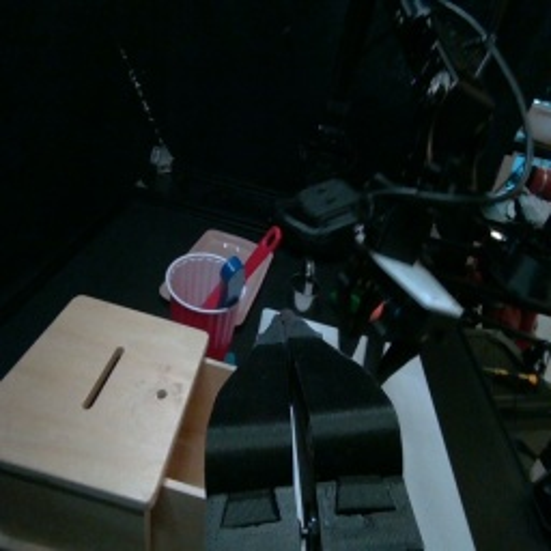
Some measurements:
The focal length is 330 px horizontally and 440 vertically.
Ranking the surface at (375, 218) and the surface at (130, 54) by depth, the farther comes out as the surface at (130, 54).
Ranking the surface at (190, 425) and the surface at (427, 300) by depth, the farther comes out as the surface at (190, 425).
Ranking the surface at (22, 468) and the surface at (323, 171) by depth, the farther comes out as the surface at (323, 171).
